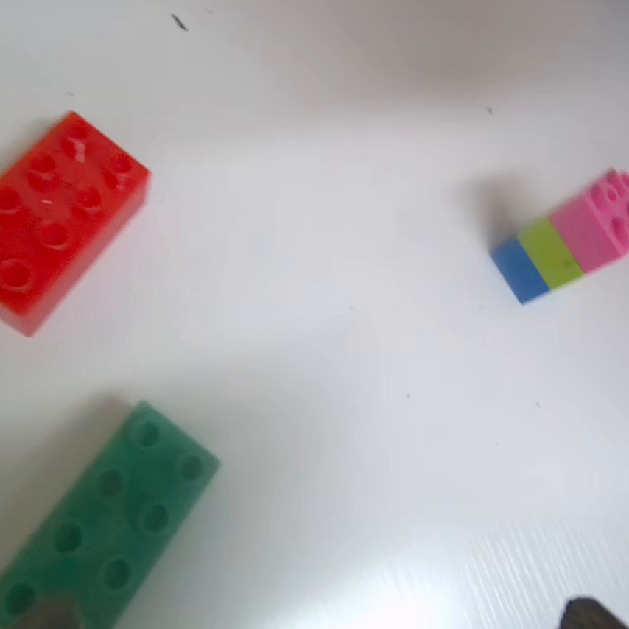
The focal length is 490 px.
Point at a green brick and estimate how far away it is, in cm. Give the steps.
Position in the image: (98, 543)
Edge pixels: (58, 503), (146, 574)
Apparent size = √((146 − 58)² + (574 − 503)²) = 113 px
Physical size ≈ 3.0 cm
Distance = focal length × physical size / apparent size = 490 × 3.0 / 113 = 13.0 cm
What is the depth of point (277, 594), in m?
0.17
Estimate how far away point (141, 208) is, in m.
0.18
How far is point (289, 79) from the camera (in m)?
0.23
